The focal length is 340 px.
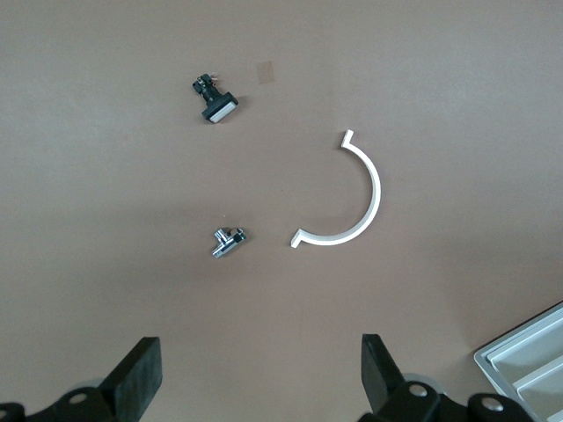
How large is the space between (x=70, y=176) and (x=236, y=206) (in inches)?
10.40

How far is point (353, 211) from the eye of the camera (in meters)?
0.53

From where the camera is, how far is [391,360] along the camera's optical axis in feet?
0.41

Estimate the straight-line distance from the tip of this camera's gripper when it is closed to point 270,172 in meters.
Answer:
0.38

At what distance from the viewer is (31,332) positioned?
1.929 feet

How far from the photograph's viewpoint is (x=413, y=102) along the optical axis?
0.49 meters

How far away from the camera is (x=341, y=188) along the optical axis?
52.1cm

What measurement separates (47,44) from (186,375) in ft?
1.87

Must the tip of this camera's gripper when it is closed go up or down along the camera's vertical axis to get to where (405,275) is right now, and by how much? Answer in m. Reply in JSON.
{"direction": "down", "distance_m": 0.035}

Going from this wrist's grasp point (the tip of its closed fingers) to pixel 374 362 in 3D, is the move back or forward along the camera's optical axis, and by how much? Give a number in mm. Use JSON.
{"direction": "back", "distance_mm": 39}

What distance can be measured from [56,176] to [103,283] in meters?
0.19

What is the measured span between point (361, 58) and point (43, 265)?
602mm

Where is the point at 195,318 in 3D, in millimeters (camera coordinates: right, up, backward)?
(-149, -175, -574)

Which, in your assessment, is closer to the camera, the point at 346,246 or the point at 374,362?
the point at 374,362

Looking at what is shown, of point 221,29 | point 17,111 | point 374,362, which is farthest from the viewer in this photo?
point 17,111

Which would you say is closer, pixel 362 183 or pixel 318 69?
pixel 318 69

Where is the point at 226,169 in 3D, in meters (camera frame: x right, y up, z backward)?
(-0.088, 0.070, -0.521)

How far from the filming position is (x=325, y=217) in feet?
1.74

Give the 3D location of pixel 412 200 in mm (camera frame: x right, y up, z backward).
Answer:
(196, 23, -521)

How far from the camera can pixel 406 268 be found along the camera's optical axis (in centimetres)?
54.4

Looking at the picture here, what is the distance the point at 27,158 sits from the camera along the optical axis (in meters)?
0.53

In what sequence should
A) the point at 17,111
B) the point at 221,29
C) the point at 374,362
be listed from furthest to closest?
the point at 17,111, the point at 221,29, the point at 374,362

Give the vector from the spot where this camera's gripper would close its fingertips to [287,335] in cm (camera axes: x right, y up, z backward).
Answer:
(1.5, -14.2, -41.1)

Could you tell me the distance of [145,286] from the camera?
565 mm

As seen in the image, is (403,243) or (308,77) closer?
(308,77)

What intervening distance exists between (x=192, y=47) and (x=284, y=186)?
240mm

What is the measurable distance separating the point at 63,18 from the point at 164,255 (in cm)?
37.3
